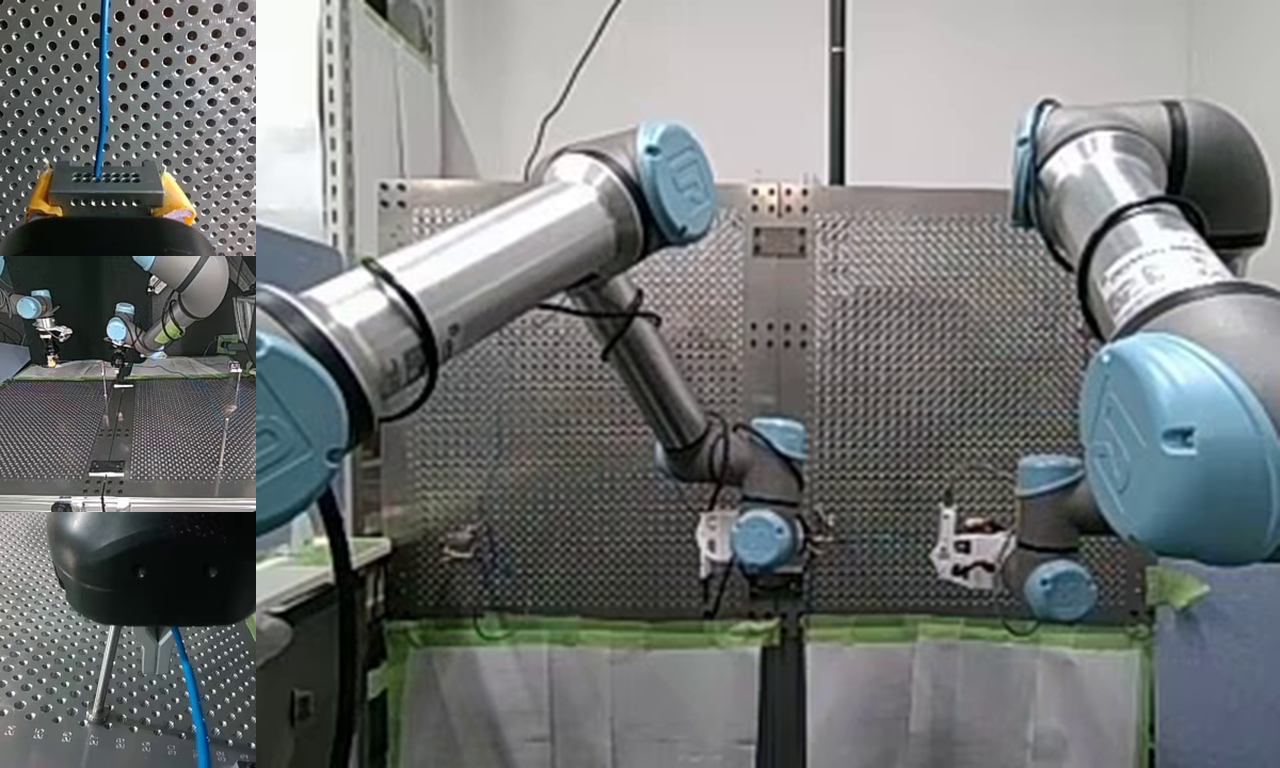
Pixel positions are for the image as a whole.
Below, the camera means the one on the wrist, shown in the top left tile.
Query: What is the Euclidean distance between pixel <114, 203> and the grey connector near <106, 184> in centimeters?
Result: 0.7
Query: What is the Euclidean distance between pixel <95, 64> and pixel <221, 232> in centimeters?
Result: 22.7
Query: What is the Euclidean distance between pixel <89, 20> and pixel <183, 14> in centimeters?
Result: 7.8
Query: What is the Euclidean distance between pixel <92, 136> and pixel <247, 50> in centimeters?
Result: 15.8
Query: Can you tell how far pixel <89, 20> is from the camera in centimeters?
Result: 27.3
Query: depth from camera for pixel <247, 50>
Give it in centimeters.
Result: 28.7
Query: The grey connector near <106, 184> — depth in centimeters?
Result: 11.4
